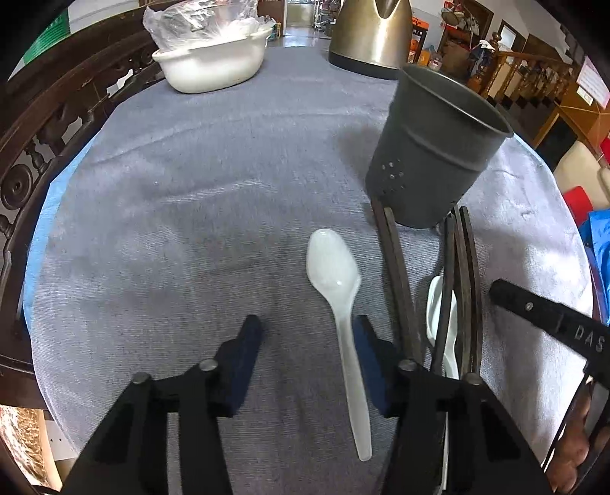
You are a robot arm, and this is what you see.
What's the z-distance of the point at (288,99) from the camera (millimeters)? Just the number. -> 236
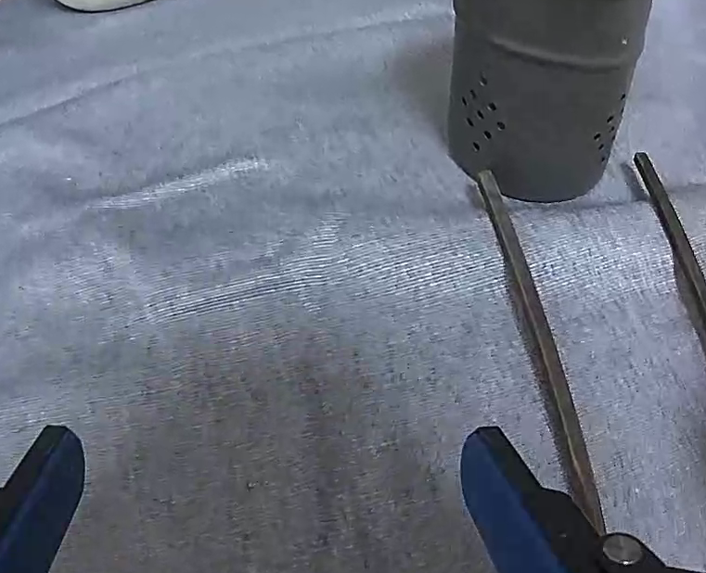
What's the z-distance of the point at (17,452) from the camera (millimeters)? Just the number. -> 178
